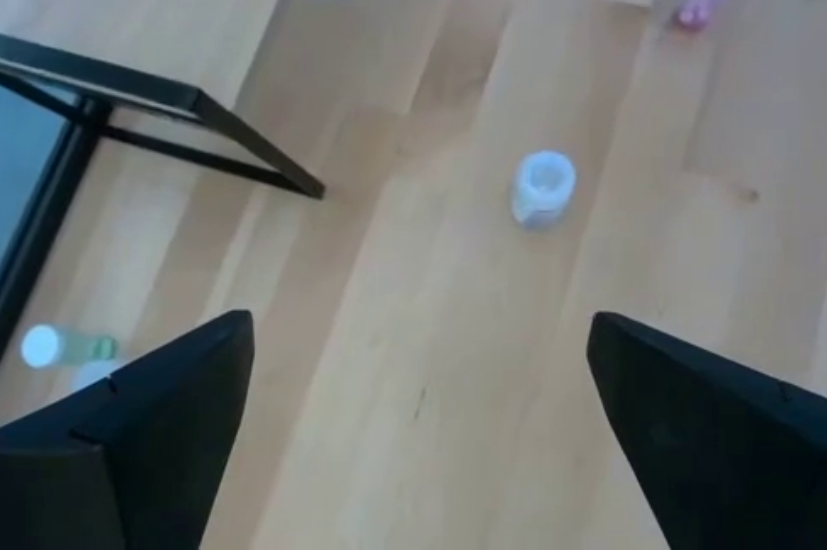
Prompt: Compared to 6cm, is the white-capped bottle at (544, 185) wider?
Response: no

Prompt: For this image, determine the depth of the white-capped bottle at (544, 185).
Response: about 32.6cm

